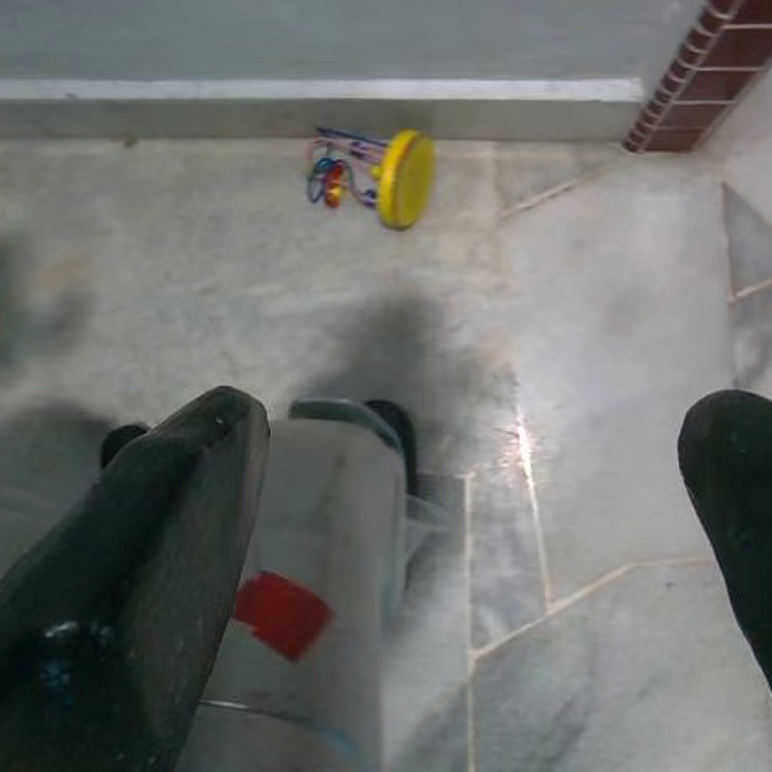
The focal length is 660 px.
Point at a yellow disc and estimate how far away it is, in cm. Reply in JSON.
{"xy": [407, 168], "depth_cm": 58.1}
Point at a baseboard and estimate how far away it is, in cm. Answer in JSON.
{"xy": [518, 111], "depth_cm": 58.1}
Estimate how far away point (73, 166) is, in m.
0.671
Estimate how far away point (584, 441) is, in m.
0.626
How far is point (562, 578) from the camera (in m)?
0.622
